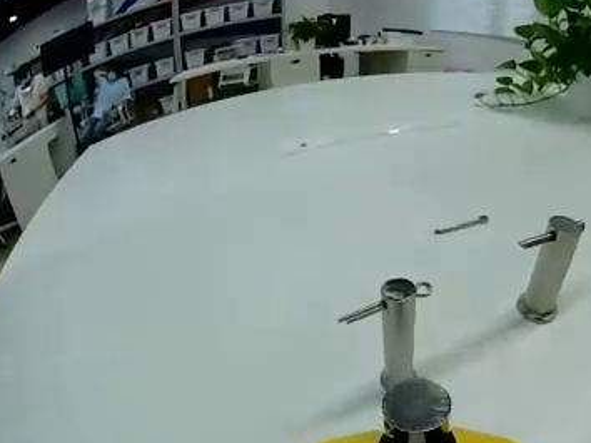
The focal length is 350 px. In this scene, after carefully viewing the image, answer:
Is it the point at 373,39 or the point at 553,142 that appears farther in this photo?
the point at 373,39

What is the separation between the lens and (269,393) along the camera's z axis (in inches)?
6.57

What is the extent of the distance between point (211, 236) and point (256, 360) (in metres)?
0.149

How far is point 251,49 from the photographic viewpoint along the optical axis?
4.469 meters

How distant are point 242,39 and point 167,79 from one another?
1.114m

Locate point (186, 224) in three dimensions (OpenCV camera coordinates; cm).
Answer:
(-11.0, 0.0, 34.2)

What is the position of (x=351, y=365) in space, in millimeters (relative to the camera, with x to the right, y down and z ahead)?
(27, 75, 173)

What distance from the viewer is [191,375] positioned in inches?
7.32

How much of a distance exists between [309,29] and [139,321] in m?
3.265

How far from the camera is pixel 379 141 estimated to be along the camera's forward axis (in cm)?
46.7

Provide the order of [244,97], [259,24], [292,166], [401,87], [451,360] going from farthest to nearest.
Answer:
[259,24], [244,97], [401,87], [292,166], [451,360]

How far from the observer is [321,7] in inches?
178.16

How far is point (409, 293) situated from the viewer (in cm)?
12.4

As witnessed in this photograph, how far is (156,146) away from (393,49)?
2849mm

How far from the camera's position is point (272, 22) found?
4.423 m

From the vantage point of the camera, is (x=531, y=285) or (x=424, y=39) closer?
(x=531, y=285)

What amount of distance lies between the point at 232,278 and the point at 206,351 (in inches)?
2.62

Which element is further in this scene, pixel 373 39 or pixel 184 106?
pixel 184 106

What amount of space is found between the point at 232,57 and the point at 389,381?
4916mm

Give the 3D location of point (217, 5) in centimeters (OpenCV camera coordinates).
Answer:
(-128.5, -287.9, 410.9)

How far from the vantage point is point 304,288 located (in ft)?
0.760

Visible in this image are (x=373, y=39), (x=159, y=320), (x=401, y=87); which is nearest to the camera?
(x=159, y=320)

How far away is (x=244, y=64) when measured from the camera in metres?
2.869
